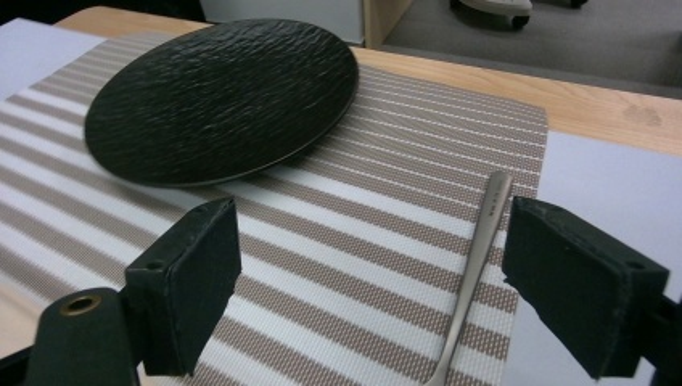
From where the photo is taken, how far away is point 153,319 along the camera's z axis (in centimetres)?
6.5

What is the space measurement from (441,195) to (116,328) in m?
0.187

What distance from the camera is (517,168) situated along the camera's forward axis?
8.79 inches

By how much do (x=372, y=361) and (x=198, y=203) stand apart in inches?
5.64

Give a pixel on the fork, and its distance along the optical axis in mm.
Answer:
(476, 256), 183 mm

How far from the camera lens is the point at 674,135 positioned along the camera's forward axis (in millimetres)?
244

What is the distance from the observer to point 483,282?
17.7 centimetres

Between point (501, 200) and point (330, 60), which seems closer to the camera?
point (501, 200)

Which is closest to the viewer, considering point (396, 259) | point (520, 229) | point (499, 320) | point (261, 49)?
point (520, 229)

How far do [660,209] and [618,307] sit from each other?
18.3 centimetres

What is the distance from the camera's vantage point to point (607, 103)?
280 mm

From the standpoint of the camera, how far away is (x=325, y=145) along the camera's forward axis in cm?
25.0

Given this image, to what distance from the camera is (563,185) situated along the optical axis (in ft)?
0.693

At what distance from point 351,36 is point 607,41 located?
1.035 meters

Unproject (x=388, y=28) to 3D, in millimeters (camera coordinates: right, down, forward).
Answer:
(214, -731, 1549)

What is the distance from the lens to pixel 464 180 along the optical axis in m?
0.220

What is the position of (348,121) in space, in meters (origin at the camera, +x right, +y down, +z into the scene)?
(0.006, -0.054, 0.266)

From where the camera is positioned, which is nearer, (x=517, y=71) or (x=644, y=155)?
(x=644, y=155)
